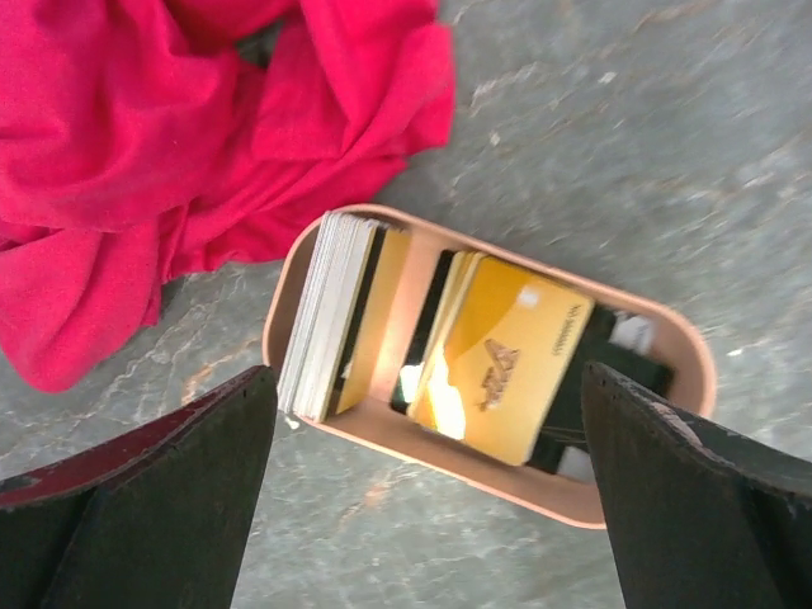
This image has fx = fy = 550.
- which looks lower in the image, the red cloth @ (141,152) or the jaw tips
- In the image, the jaw tips appear lower than the red cloth @ (141,152).
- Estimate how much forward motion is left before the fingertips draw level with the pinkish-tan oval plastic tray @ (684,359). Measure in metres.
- 0.052 m in the pointing direction.
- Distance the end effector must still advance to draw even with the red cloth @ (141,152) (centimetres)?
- Around 9.2 cm forward.
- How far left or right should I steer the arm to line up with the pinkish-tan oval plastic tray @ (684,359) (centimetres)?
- Estimate: 11.1 cm right.
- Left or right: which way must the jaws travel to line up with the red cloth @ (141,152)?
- That's left.
